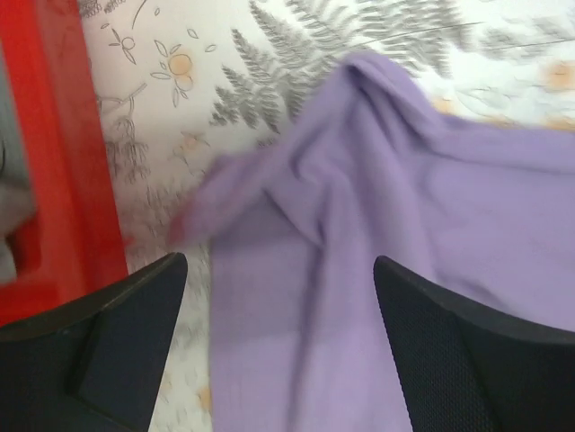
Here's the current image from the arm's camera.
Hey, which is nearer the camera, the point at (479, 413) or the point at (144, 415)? the point at (479, 413)
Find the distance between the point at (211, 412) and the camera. 0.237 meters
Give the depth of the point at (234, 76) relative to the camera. 0.200 meters
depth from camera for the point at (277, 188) 0.212 meters
